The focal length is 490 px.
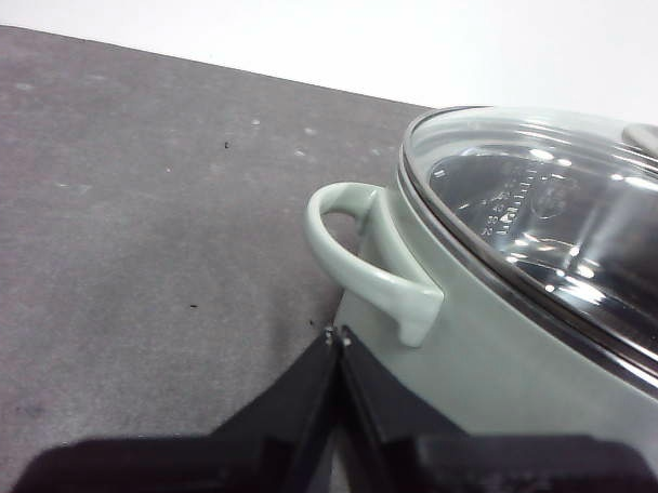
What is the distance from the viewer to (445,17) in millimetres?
717

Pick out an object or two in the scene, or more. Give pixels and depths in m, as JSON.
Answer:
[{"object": "lid", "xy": [545, 222], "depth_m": 0.310}]

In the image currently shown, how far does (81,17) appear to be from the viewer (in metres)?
0.68

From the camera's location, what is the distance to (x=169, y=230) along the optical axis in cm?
35.7

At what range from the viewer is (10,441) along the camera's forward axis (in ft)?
0.69

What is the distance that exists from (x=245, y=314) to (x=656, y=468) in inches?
8.74

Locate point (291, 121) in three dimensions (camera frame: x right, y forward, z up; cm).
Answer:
(-4.6, 59.9, 15.3)

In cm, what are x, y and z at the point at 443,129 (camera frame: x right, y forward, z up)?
(5.9, 25.4, 6.1)

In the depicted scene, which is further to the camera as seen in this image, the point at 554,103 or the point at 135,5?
the point at 554,103

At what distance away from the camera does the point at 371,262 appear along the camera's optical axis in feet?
0.66

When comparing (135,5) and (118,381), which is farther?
(135,5)

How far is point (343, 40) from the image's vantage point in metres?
0.72

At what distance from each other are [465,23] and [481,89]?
10.8 cm

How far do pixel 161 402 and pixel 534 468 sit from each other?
221 mm

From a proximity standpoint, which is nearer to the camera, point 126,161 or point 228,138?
point 126,161

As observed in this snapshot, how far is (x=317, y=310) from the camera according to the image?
320mm

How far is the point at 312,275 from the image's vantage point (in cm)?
35.1

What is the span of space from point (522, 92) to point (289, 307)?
25.72 inches
